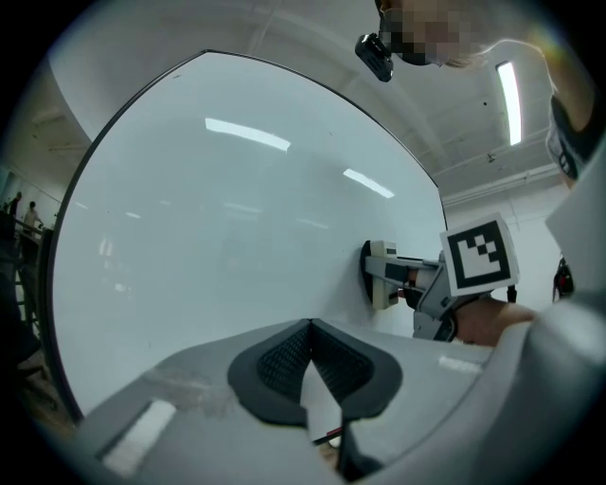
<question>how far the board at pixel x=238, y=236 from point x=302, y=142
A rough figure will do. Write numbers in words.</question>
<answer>Twenty-one centimetres.</answer>
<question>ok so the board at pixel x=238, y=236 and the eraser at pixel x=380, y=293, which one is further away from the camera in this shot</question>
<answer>The eraser.</answer>
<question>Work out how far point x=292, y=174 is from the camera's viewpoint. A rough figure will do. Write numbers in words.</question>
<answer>Twenty-one centimetres.</answer>
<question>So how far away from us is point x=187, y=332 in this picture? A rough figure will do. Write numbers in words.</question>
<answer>Twelve centimetres.</answer>
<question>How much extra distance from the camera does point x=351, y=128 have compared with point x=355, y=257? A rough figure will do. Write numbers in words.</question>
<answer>Seven centimetres.</answer>
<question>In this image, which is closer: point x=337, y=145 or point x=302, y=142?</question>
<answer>Point x=302, y=142.</answer>
